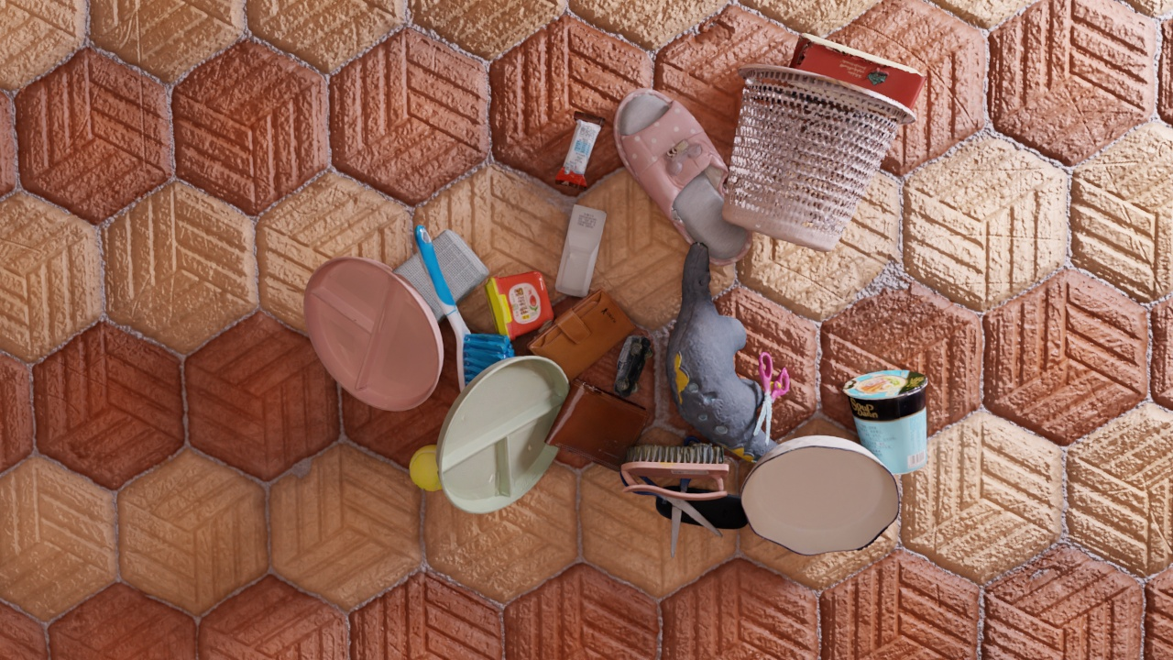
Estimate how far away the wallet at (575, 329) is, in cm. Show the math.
Endpoints: (534, 355), (609, 294)
Real span: about 13.2 cm
Span in the image = sqrt((609 - 534)^2 + (355 - 294)^2) = 97 px
Focal length: about 840 px
Depth = focal length * real span / span in the image = 840 * 13.2 / 97 = 114.3 cm
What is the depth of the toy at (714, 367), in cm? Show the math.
Endpoints: (691, 244), (754, 460)
Real span: about 30.8 cm
Span in the image = sqrt((754 - 691)^2 + (460 - 244)^2) = 225 px
Depth = focal length * real span / span in the image = 840 * 30.8 / 225 = 115.0 cm
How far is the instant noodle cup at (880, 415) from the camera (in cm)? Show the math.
Endpoints: (895, 369), (896, 474)
Real span: about 14.3 cm
Span in the image = sqrt((896 - 895)^2 + (474 - 369)^2) = 105 px
Depth = focal length * real span / span in the image = 840 * 14.3 / 105 = 114.4 cm
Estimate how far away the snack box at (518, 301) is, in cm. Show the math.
Endpoints: (497, 276), (514, 339)
Real span: about 9.0 cm
Span in the image = sqrt((514 - 497)^2 + (339 - 276)^2) = 65 px
Depth = focal length * real span / span in the image = 840 * 9.0 / 65 = 116.3 cm
